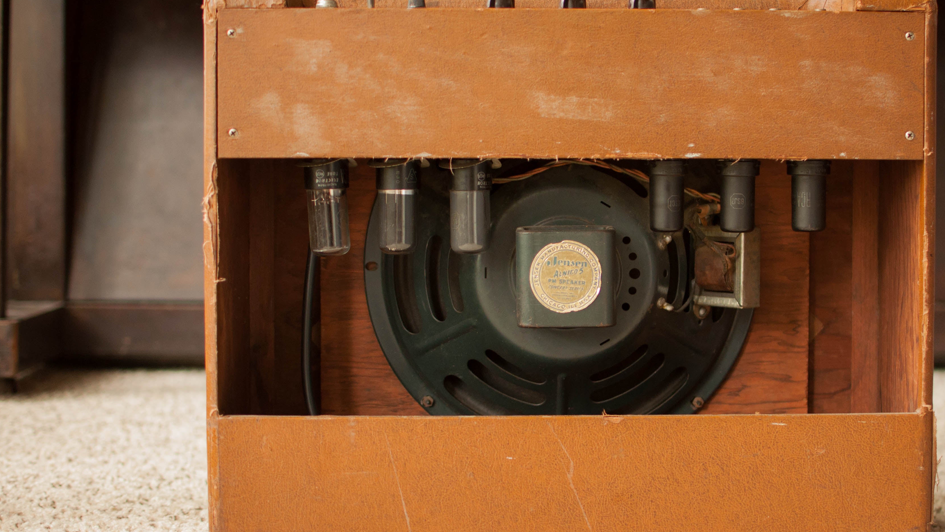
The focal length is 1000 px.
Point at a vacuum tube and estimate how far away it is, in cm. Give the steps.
Location: (328, 206)
Edge pixels: (325, 160), (331, 255)
Size in pixels = √((331 - 325)² + (255 - 160)²) = 95 px
Actual size ≈ 7.0 cm
Depth = focal length · actual size / size in pixels = 1000 · 7.0 / 95 = 73.7 cm
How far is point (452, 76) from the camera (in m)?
0.67
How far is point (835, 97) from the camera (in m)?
0.67
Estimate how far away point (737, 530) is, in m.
0.69
